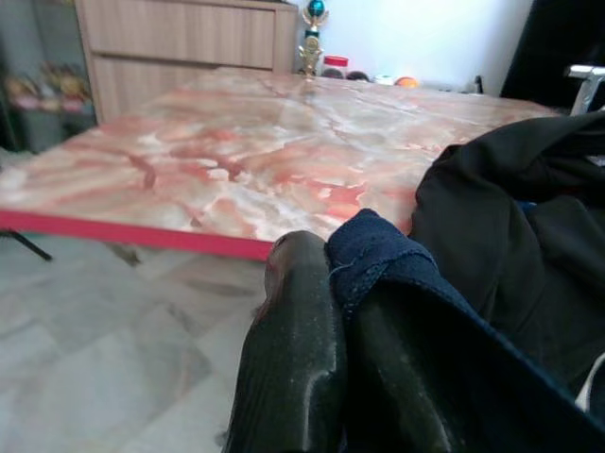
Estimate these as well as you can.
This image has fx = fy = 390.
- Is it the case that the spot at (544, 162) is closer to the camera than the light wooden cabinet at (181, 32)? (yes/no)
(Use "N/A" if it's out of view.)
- yes
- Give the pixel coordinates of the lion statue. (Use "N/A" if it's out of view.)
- N/A
